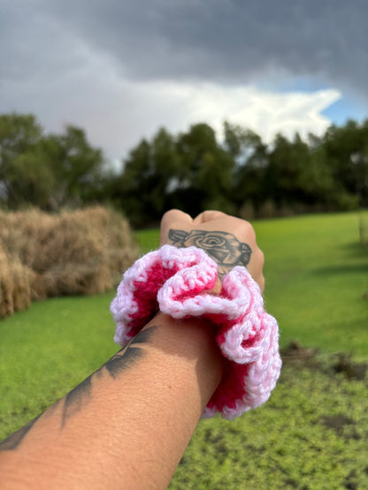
The spot at pixel [142, 304] further away than the spot at pixel [163, 366]? Return JSON. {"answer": true}
Estimate how far the crochet scrunchie at [226, 312] lies from the spot at pixel [163, 366] in the physical scene. Measure in cm. Return JSON. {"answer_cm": 5.0}
Depth reading at the crochet scrunchie at [226, 312] in cm? Return JSON. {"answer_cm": 36.8}
How far is the spot at pixel [201, 355] to the spot at pixel [142, 304] in cm? Return JSON. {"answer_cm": 6.8}
i need the depth for the spot at pixel [146, 343]
Measure in cm. Return JSON. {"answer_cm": 36.7}
How far from the camera would you say the spot at pixel [201, 355] is in cm? Return JSON. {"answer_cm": 36.4}
